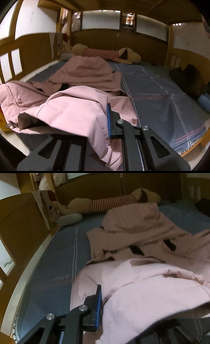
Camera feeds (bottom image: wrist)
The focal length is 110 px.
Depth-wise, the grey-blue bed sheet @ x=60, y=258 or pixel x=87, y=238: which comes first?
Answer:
grey-blue bed sheet @ x=60, y=258
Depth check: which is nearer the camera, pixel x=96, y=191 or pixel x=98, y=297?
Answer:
pixel x=98, y=297
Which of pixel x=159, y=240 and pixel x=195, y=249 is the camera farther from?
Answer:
pixel x=159, y=240
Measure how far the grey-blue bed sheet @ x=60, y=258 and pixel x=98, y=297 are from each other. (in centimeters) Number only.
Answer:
49.2
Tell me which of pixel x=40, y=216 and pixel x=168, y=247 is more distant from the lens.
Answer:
pixel x=40, y=216
